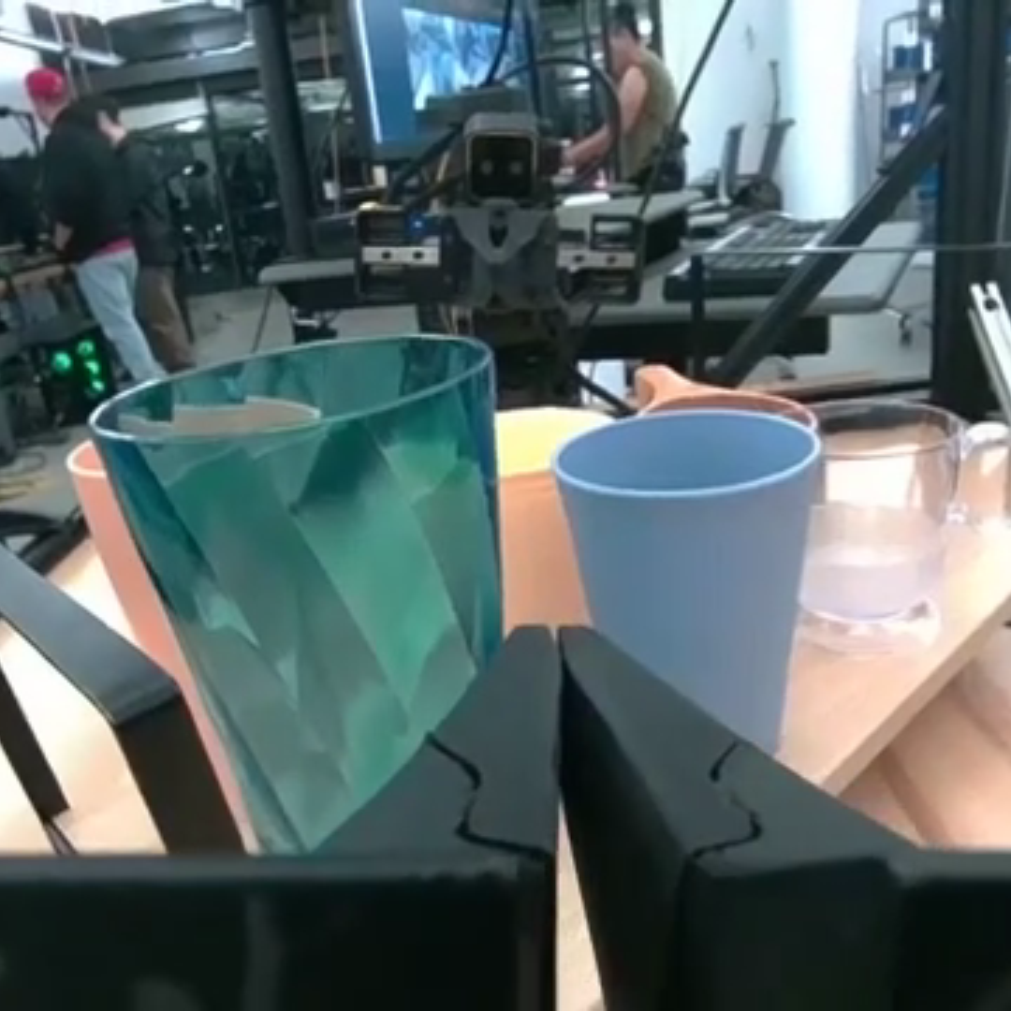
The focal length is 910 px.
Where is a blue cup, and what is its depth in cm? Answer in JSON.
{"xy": [681, 551], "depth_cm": 25.5}
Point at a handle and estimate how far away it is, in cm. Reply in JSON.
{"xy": [992, 461], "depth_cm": 35.1}
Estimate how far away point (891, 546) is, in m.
0.341
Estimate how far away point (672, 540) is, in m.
0.254
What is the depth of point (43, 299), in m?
4.473
